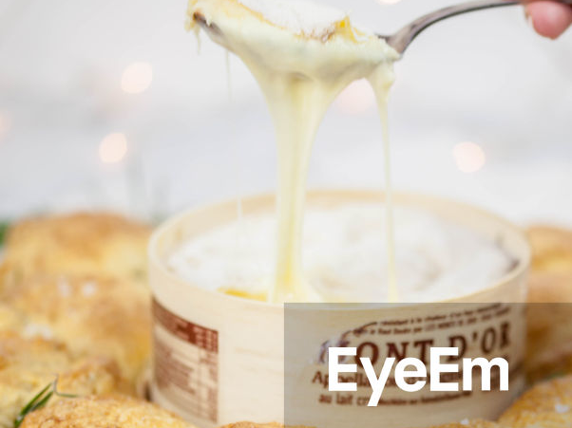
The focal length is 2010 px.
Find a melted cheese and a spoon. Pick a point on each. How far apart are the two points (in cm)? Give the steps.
Melted cheese: pixel (298, 99), depth ≈ 65.8 cm
Spoon: pixel (477, 5), depth ≈ 70.0 cm
Difference in the image plane ≈ 7.1 cm
Depth difference = 70.0 − 65.8 = 4.2 cm
Distance = √(difference in the image plane² + depth difference²) = √(7.1² + 4.2²) = 8.2 cm
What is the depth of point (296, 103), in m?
0.658
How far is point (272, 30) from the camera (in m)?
0.635
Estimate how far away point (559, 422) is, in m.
0.666
